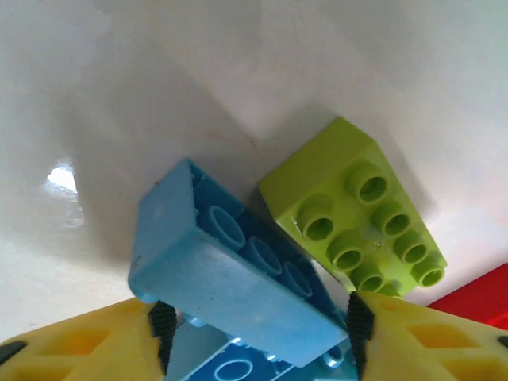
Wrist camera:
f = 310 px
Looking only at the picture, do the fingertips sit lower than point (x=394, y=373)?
No
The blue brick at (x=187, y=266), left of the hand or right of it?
Left
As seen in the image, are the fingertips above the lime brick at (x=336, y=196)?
No
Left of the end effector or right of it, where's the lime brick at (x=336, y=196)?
Right
